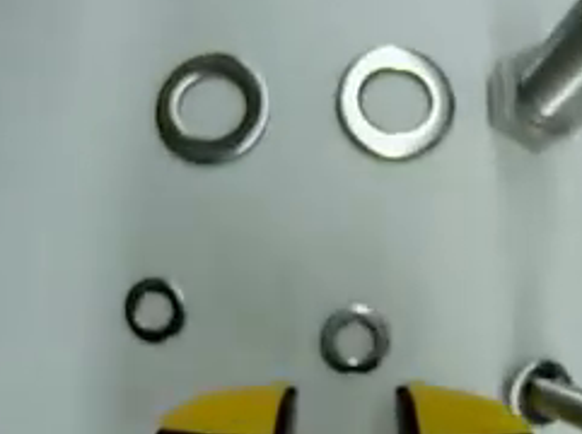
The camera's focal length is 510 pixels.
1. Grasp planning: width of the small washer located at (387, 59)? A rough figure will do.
3 cm
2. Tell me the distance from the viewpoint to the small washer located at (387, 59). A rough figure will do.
16 cm
